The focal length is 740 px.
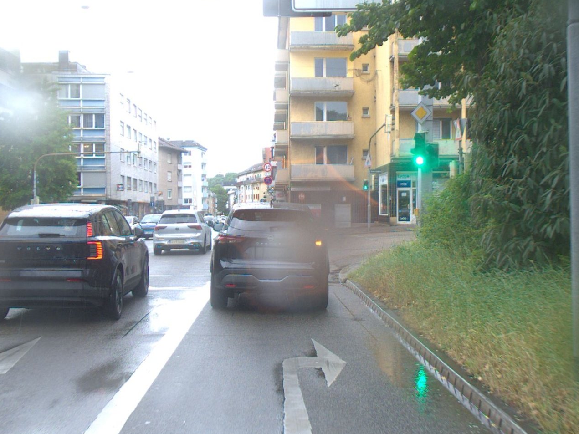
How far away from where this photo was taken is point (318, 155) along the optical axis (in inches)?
2075

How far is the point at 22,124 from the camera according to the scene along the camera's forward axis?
191ft

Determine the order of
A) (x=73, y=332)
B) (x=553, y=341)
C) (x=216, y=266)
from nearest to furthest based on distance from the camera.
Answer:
(x=553, y=341)
(x=73, y=332)
(x=216, y=266)

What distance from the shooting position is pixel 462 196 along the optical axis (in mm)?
12794

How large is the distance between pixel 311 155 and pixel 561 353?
46.9m

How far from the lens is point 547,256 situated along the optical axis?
868 centimetres

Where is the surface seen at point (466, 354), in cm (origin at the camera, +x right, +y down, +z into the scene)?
(158, 116, 658)

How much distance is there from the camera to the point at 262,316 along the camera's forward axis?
10466 millimetres

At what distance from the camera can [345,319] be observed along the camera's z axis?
33.8 ft

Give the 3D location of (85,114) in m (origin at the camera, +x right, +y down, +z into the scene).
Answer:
(-20.56, -9.84, 74.00)

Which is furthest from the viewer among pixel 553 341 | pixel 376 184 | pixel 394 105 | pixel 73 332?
pixel 376 184

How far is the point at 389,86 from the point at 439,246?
1393 inches

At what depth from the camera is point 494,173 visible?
982cm

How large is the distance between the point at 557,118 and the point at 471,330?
101 inches

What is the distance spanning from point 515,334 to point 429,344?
5.69ft

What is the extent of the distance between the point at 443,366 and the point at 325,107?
46184 millimetres

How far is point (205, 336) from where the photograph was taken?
10.3 metres

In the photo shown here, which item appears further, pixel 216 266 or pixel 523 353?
pixel 216 266

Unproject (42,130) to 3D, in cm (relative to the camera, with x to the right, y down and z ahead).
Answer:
(-1969, -660, 5841)

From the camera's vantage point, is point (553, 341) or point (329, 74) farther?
point (329, 74)

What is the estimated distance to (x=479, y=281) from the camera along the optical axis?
823cm

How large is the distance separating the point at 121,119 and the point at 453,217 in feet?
232

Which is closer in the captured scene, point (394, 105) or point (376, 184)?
point (394, 105)
